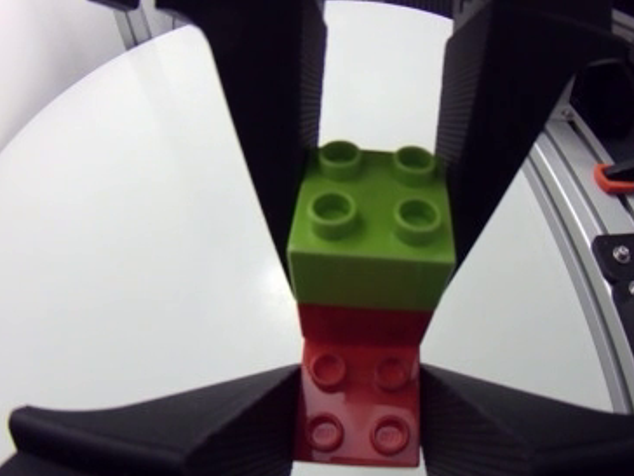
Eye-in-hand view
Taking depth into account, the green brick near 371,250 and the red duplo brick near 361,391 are 1.8 inches apart.
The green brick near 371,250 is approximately 1.2 inches in width.
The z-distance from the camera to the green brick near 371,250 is 2.8 inches.
